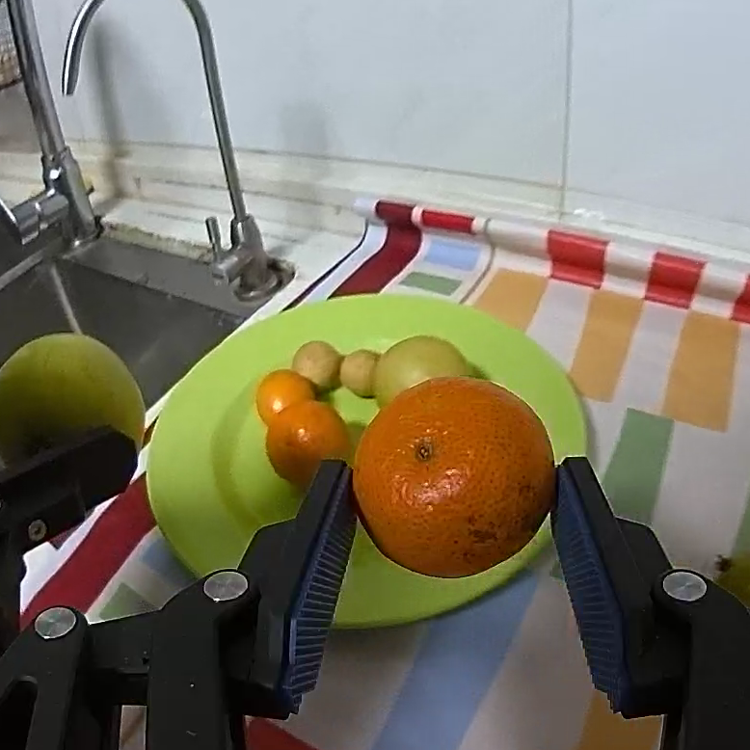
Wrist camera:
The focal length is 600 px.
Query: How far should the jaws open to grab the orange at (452, 466)?
(1) 0.056 m (2) 0.079 m (3) 0.039 m (4) 0.112 m
Result: 3
Query: closer to camera: the lime green plate at (216, 492) or the orange at (452, 466)?
(1) the orange (2) the lime green plate
Result: 1
